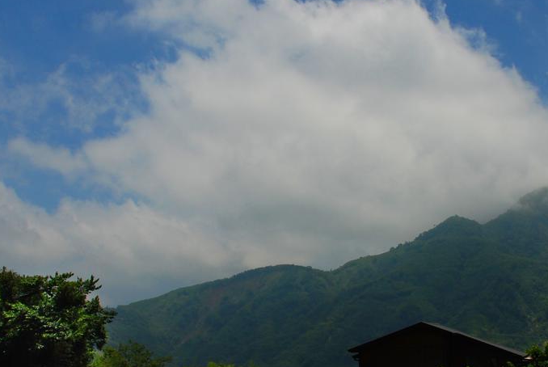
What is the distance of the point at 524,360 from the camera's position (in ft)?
104

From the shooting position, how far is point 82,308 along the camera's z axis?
4519 cm

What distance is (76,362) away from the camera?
4290cm

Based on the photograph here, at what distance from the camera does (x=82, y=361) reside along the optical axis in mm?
43459

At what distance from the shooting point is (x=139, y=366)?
73.8 metres

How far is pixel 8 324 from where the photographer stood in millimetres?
42039

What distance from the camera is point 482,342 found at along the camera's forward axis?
32097 millimetres

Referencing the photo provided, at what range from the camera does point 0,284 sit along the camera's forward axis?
45790mm

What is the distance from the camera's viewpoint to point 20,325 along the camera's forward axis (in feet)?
138
